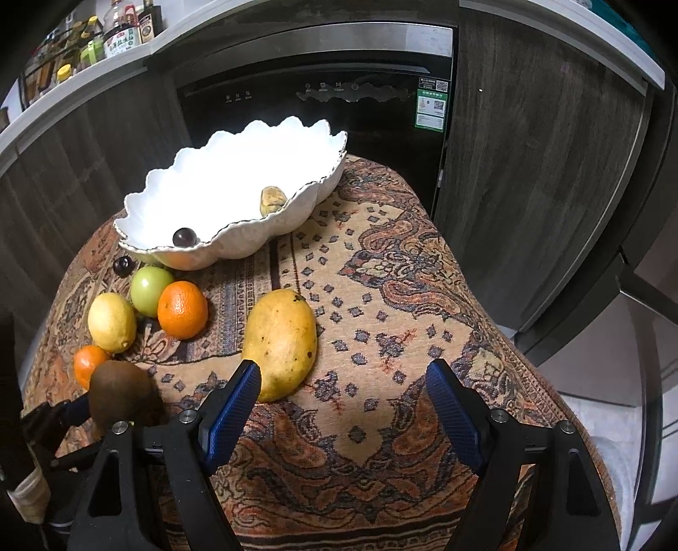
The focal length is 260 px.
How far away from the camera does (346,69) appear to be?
0.293 m

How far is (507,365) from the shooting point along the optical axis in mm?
163

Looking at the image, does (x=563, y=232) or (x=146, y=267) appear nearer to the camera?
(x=146, y=267)

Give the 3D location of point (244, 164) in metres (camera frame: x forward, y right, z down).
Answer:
(0.331, -0.141, -0.186)

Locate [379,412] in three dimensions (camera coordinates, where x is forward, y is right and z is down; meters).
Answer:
(0.152, 0.024, 0.076)

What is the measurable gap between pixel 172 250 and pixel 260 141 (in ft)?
0.838

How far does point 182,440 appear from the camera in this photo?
0.192 feet

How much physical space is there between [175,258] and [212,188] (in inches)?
7.59

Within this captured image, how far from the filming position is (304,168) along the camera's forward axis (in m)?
0.303

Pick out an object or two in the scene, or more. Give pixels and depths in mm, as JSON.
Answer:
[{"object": "yellow mango", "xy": [281, 343], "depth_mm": 152}, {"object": "white scalloped bowl", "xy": [237, 224], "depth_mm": 167}, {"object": "dark plum", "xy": [184, 237], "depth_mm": 235}, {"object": "black appliance", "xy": [339, 98], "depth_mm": 339}, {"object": "yellow-brown fruit", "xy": [271, 198], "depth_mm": 228}]

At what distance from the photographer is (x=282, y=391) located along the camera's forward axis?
14.7 cm

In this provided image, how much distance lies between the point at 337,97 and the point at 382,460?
0.466 metres

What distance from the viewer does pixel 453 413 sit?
82mm

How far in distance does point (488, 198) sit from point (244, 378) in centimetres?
44.7

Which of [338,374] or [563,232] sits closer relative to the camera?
[338,374]

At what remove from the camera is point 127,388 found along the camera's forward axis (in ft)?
0.422

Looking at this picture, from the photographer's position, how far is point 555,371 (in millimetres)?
429

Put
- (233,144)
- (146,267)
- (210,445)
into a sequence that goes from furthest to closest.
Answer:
1. (233,144)
2. (146,267)
3. (210,445)
